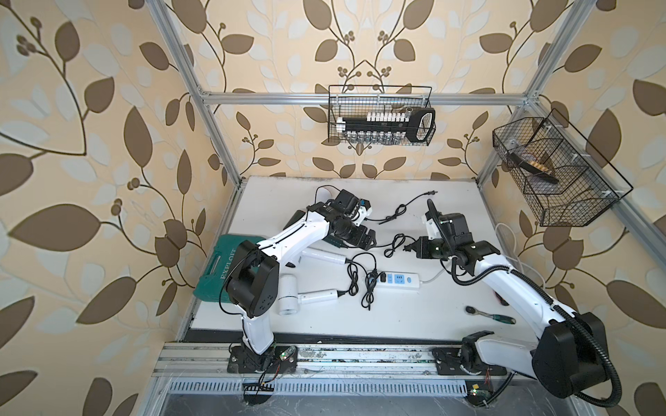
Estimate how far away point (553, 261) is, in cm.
84.3
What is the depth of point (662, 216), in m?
0.552
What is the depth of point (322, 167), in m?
1.212
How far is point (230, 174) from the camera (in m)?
1.217
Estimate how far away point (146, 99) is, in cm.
71.4
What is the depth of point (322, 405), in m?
0.690
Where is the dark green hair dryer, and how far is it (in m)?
(335, 241), 0.978 m
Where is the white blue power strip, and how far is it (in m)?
(401, 280), 0.887 m
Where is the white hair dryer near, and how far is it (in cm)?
(289, 300), 82.2 cm
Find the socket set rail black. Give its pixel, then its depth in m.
(417, 123), 0.851 m
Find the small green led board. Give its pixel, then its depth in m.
(287, 352), 0.758 m
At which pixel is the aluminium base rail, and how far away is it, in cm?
(174, 359), 77.1 cm
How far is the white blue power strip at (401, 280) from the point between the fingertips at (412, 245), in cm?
13.4
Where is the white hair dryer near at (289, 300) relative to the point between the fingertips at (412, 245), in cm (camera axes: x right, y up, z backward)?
-40.5, -17.1, 3.4
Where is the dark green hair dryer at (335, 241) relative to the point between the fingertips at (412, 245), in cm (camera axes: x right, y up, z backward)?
-26.2, -0.3, -12.3
